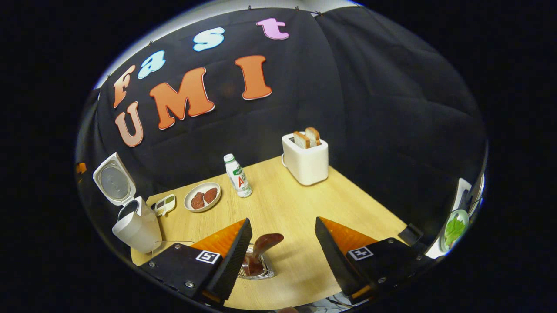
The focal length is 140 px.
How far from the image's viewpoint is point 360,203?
36.6 centimetres

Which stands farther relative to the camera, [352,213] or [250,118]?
[250,118]

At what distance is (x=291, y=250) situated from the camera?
0.284 metres

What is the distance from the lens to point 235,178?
483 millimetres

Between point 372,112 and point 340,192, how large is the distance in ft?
1.795

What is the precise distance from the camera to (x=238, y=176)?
0.483 m

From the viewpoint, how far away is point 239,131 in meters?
0.736

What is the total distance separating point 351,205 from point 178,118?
91.2 centimetres

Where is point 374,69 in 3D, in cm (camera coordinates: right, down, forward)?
(49.7, -53.5, 45.1)

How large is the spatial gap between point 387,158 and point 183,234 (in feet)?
3.467

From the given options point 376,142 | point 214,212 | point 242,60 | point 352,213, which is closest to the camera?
point 352,213

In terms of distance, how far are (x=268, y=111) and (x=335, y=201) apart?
60.5 cm

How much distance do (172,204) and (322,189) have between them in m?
0.742

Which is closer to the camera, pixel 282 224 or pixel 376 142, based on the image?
pixel 282 224

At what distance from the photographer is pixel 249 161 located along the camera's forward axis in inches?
33.05

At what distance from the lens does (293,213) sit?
407 millimetres

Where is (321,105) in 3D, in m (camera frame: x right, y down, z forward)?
(0.258, -0.379, 0.789)

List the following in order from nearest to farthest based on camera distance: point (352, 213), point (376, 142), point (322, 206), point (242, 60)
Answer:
point (352, 213)
point (322, 206)
point (242, 60)
point (376, 142)

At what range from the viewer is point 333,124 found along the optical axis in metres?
0.872

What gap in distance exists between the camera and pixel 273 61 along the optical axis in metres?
0.592

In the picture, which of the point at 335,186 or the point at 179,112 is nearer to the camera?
the point at 335,186

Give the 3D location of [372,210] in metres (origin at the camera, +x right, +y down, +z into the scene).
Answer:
(0.278, 0.175, 0.326)

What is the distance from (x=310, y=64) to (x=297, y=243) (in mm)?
975
